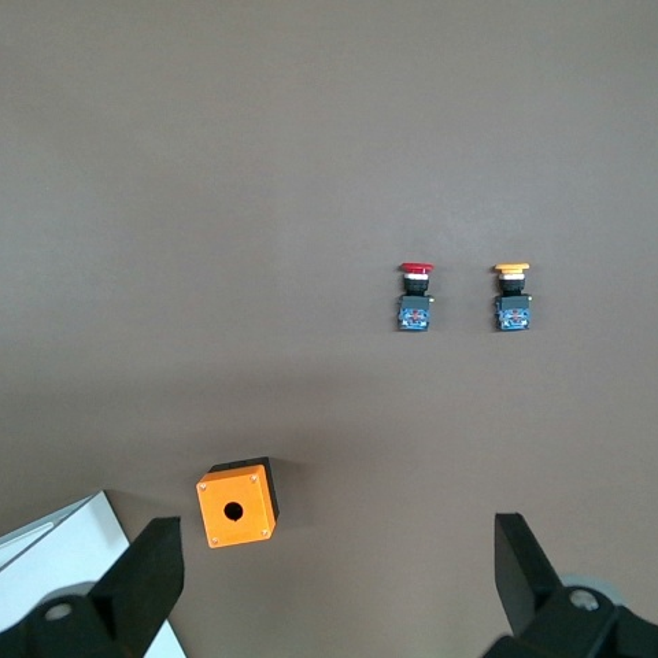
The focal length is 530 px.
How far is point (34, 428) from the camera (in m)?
0.648
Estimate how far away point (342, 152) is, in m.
0.619
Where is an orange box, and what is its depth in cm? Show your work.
Position in the image: (237, 494)
Edge pixels: (200, 509), (274, 496)
Span in the image = √((274 - 200)² + (509 - 496)²) = 75 px
Physical span ≈ 8.3 cm
Distance = focal length · physical span / span in the image = 530 · 8.3 / 75 = 58.7 cm
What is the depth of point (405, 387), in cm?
64.4
